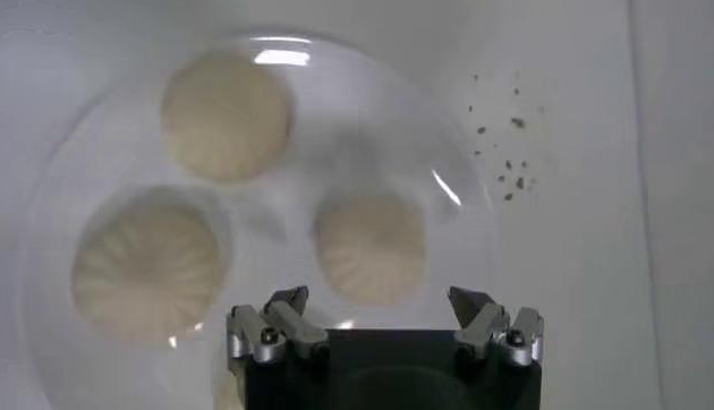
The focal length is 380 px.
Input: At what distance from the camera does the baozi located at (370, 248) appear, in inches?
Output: ~11.4 inches
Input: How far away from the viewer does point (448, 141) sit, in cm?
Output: ~29.7 centimeters
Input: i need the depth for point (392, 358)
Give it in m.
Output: ~0.147 meters
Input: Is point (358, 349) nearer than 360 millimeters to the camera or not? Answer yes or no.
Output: Yes
